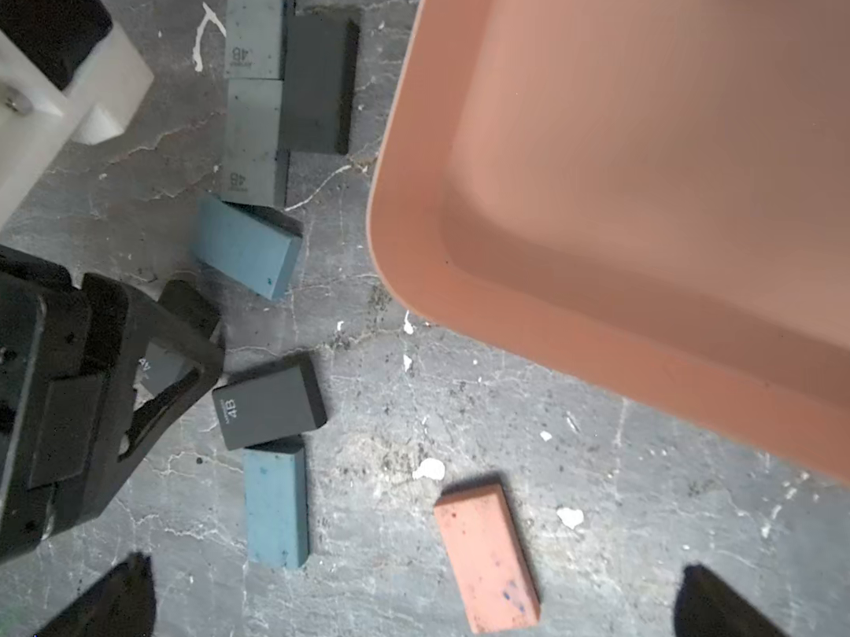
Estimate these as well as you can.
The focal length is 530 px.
To be in line with the storage box at (632, 224), the fingertips should slide 6.6 centimetres right.
In this camera frame, the fingers aim at the storage box at (632, 224) once they move up.
Measured at the fingertips, my distance to the pink eraser at (486, 554) is 10.1 centimetres.
Ignoring sideways offset, the storage box at (632, 224) is ahead of the fingertips along the gripper's pointing direction by 9.9 centimetres.
